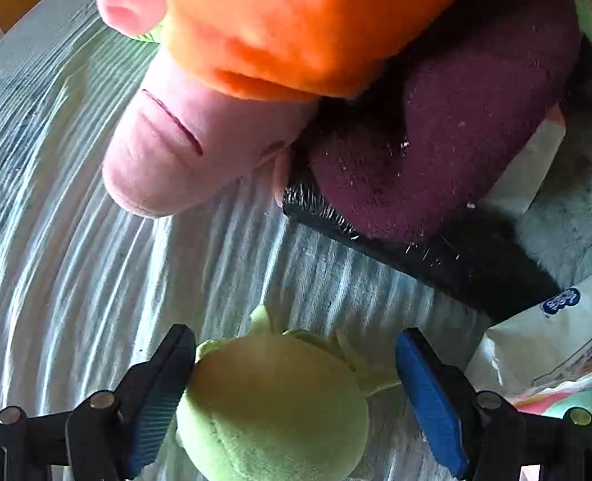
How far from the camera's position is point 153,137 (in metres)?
0.107

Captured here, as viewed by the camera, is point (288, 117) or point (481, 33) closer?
point (481, 33)

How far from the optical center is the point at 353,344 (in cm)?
14.3

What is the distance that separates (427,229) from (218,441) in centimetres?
9.2

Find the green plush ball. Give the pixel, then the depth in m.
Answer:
(274, 424), 0.090 m

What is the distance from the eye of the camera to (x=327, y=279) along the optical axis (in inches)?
6.08

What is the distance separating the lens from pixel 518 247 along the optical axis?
130 millimetres

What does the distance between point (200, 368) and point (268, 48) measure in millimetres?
96

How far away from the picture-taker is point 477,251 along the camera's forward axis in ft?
0.432

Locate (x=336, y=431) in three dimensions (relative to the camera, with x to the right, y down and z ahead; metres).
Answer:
(0.012, 0.058, 0.093)

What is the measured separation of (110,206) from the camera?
169mm

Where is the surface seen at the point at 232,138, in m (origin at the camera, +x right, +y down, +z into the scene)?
(-0.022, -0.034, 0.112)

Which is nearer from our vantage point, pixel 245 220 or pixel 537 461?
pixel 537 461

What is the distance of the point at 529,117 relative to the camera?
0.075 metres

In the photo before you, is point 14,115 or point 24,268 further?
point 14,115

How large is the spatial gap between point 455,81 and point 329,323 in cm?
10.7

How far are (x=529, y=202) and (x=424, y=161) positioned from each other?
64mm

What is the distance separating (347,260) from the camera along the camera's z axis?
15.8cm
